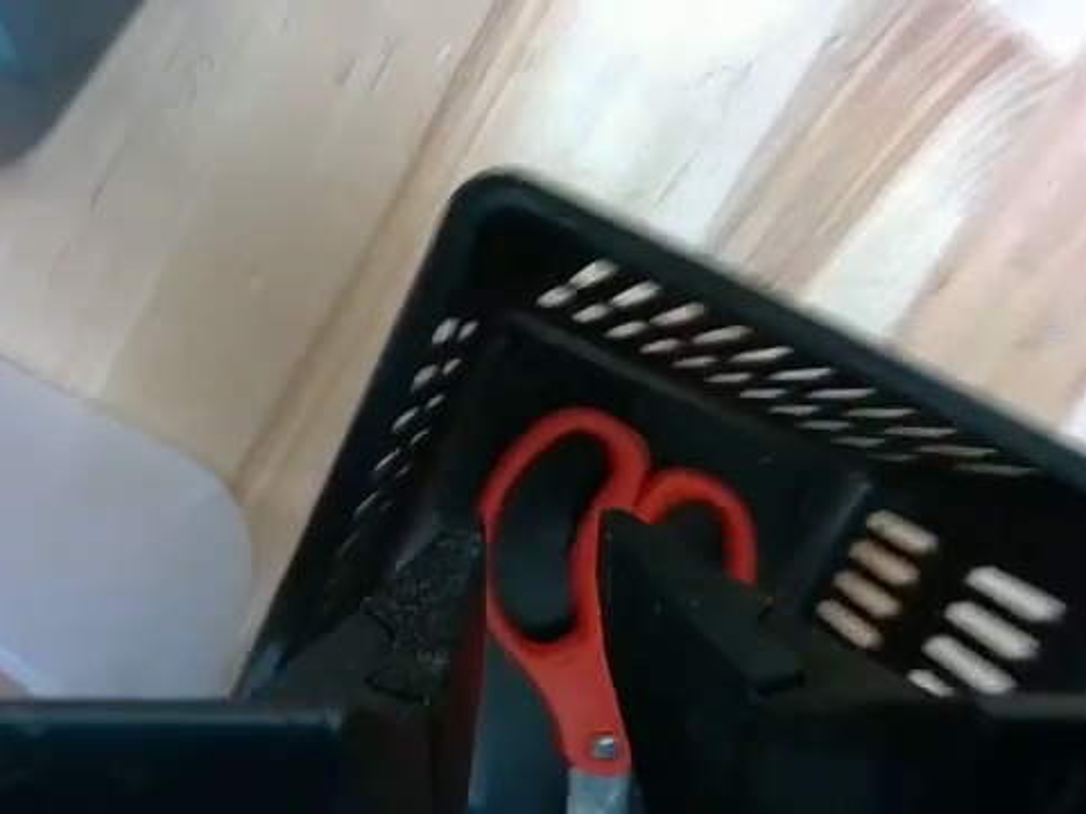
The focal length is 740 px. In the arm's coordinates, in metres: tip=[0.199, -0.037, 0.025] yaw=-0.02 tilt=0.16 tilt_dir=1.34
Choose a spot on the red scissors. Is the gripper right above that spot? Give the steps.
Red scissors: pixel (575, 462)
Spot straight below the gripper: (520, 475)
Offset right in the picture ≈ 0.011 m
Offset up in the picture ≈ 0.003 m
Picture right, in the arm's axes = (cos(yaw), sin(yaw)) = (cos(-0.02), sin(-0.02)) = (1.000, -0.020)
Picture up, in the arm's axes = (-sin(yaw), cos(yaw)) = (0.020, 1.000)
Move = offset right · picture right + offset up · picture up = 0.011 · (1.000, -0.020) + 0.003 · (0.020, 1.000) = (0.011, 0.003) m
New position = tip + move = (0.199, -0.037) + (0.011, 0.003) = (0.210, -0.034) m
Length of the move = √(0.011² + 0.003²) = 0.011 m
Lined up (within 0.02 m)? 0.011 < 0.02, so yes
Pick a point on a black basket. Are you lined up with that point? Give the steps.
Black basket: pixel (969, 550)
Spot straight below the gripper: (520, 475)
Offset right in the picture ≈ 0.074 m
Offset up in the picture ≈ -0.007 m
Picture right, in the arm's axes = (cos(yaw), sin(yaw)) = (cos(-0.02), sin(-0.02)) = (1.000, -0.020)
Picture up, in the arm's axes = (-sin(yaw), cos(yaw)) = (0.020, 1.000)
Move = offset right · picture right + offset up · picture up = 0.074 · (1.000, -0.020) + (-0.007) · (0.020, 1.000) = (0.074, -0.008) m
New position = tip + move = (0.199, -0.037) + (0.074, -0.008) = (0.273, -0.045) m
Length of the move = √(0.074² + (-0.008)²) = 0.074 m
Lined up (within 0.02 m)? 0.074 ≥ 0.02, so no
